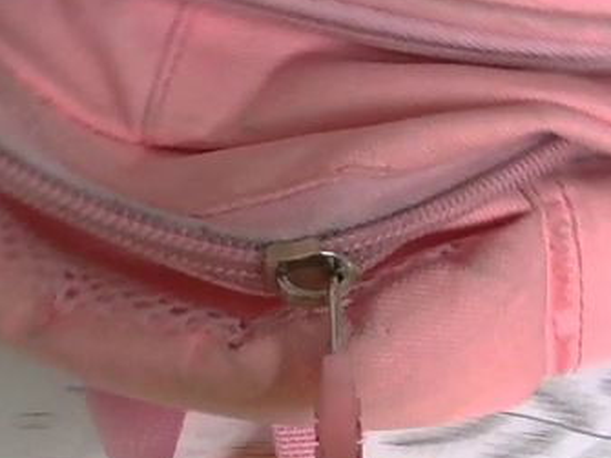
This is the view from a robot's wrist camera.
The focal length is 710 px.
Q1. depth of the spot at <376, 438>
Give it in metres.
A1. 0.155 m

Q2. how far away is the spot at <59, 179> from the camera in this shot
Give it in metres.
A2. 0.135 m

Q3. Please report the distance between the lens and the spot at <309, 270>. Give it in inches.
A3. 5.2 in

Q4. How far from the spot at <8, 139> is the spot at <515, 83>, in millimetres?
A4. 99 mm

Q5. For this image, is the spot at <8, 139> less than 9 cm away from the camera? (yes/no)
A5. no

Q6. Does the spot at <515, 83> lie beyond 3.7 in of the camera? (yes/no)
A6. yes

